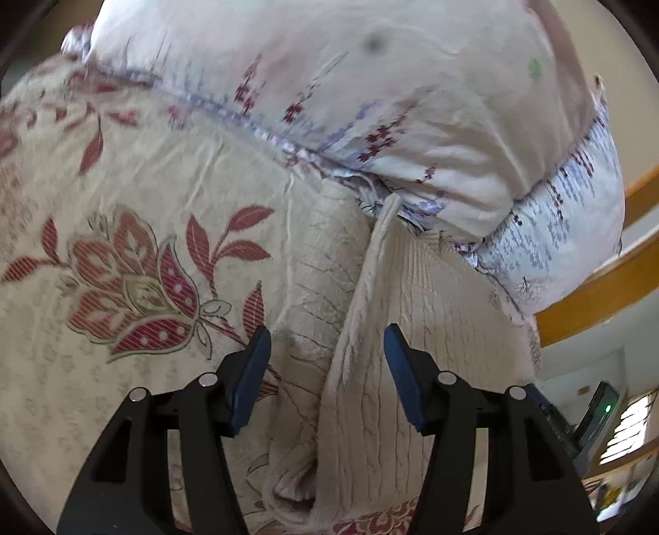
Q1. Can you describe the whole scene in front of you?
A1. Your two black gripper fingers with blue tips are held over a bed with a cream cover patterned with red flowers and leaves. A cream cable-knit item lies crumpled on the cover, with floral-print pillows behind it. Curved wooden parts and a bright window show at the right side.

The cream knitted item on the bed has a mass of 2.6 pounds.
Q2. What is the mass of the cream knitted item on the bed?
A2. 2.6 pounds

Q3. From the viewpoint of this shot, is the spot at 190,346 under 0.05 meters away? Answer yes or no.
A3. No.

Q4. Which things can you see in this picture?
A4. Pillows, floral bedspread, cream knit item, gripper fingers, wooden parts, window

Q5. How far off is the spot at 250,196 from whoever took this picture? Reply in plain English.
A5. The spot at 250,196 sits about 0.153 meters away.

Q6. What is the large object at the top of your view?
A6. A white pillow with a floral print

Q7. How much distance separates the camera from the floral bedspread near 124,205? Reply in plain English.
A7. Roughly 0.099 meters.

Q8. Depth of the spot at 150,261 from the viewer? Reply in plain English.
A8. The depth is 0.101 meters.

